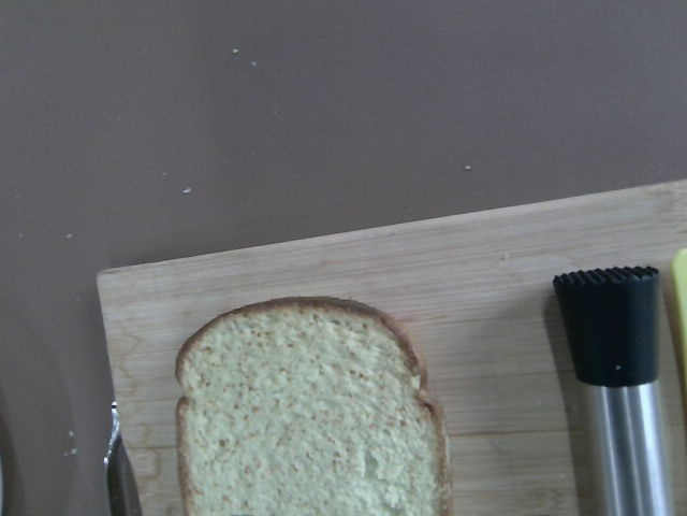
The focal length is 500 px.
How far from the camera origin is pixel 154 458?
23.3 centimetres

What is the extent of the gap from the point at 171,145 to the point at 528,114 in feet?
0.544

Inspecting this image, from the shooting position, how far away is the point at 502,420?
19.4 cm

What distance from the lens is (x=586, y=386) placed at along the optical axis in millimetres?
166

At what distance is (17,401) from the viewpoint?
0.893ft

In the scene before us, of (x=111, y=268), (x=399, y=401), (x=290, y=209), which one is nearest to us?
(x=399, y=401)

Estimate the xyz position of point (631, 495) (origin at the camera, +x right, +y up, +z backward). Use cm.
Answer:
(9.4, -7.8, -16.2)

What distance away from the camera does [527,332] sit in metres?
0.191

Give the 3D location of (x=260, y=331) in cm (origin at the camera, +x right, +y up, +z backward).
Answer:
(-3.4, -3.0, -19.9)

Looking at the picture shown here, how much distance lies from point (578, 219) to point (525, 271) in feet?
0.088

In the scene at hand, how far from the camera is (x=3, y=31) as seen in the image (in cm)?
26.5

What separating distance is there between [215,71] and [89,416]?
18.9cm

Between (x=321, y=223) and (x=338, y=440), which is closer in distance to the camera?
(x=338, y=440)

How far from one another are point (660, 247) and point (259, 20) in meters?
0.194

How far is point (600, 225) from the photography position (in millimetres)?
184

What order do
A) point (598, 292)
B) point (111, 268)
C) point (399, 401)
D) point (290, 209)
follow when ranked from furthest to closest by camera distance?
point (111, 268) > point (290, 209) > point (399, 401) > point (598, 292)

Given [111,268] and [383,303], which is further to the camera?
[111,268]

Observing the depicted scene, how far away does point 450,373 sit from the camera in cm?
19.8

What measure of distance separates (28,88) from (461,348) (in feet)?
0.844

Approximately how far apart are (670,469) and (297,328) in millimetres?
145

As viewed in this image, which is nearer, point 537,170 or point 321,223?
point 537,170

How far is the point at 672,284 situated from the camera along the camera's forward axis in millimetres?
175

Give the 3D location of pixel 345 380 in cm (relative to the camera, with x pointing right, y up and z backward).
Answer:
(0.0, -4.8, -19.2)
